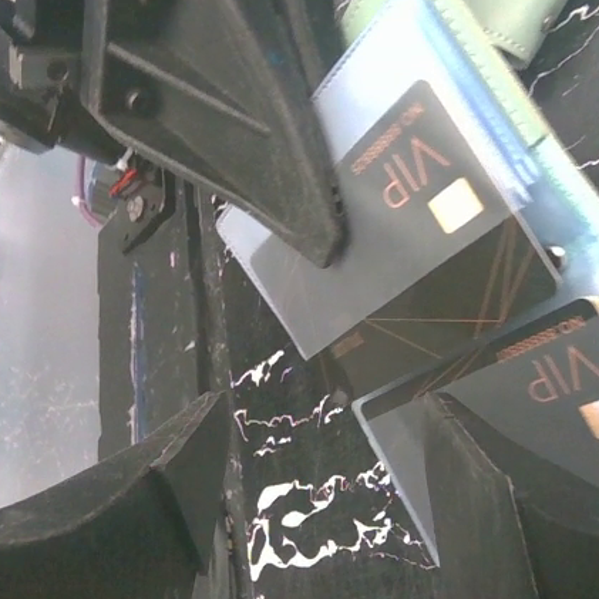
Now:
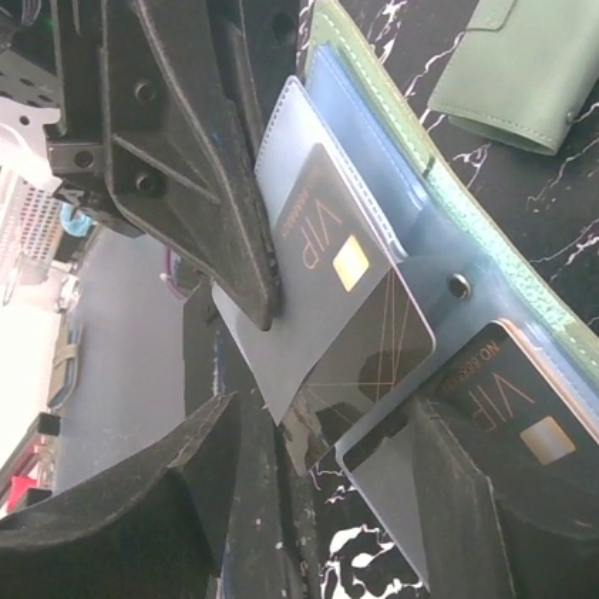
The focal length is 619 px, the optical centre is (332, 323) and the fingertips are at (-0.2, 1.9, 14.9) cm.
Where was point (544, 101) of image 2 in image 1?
[521, 4]
